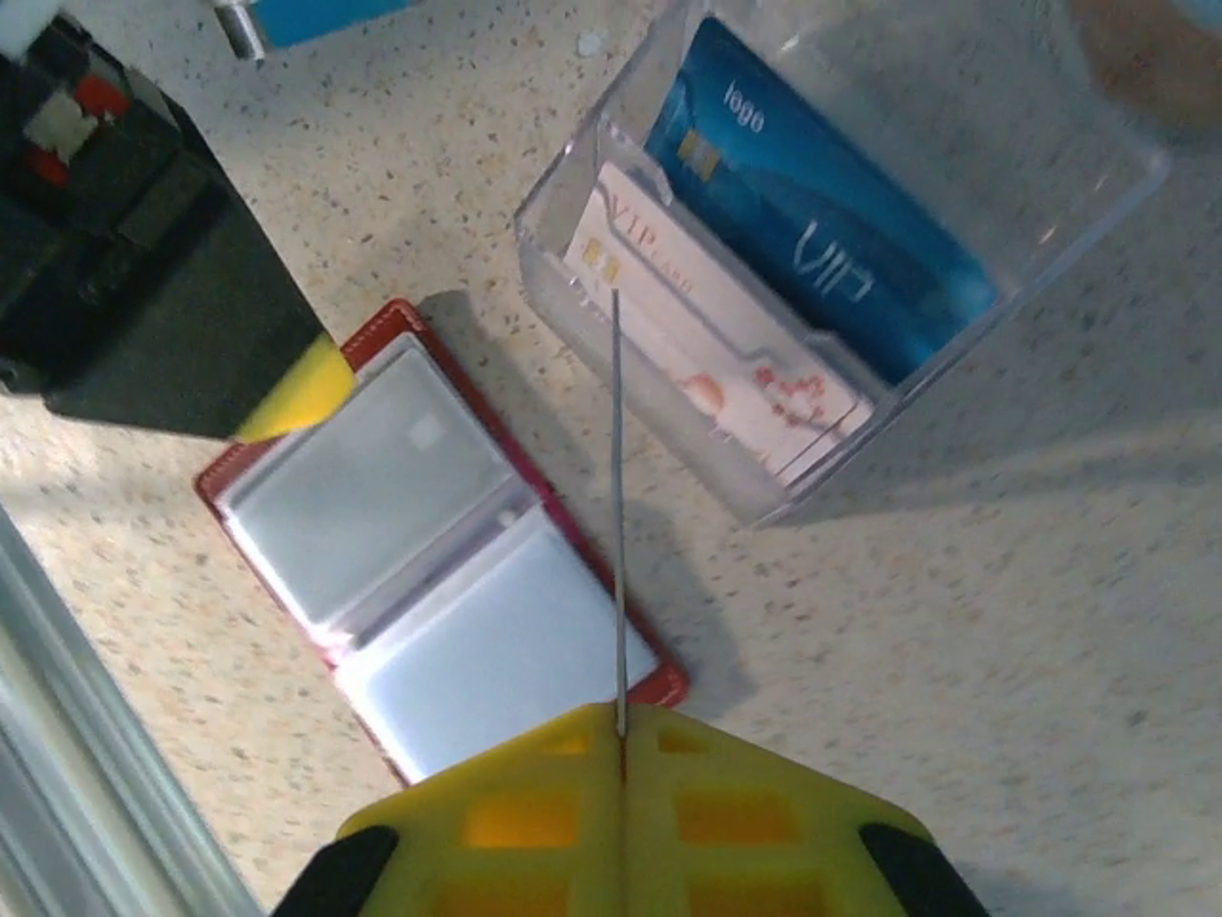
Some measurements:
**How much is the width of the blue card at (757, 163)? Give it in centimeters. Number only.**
3.6

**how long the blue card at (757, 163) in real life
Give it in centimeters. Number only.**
8.8

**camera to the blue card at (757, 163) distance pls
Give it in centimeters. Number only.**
17.3

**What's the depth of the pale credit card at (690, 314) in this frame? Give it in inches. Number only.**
7.5

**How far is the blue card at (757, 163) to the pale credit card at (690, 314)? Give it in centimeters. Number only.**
3.8

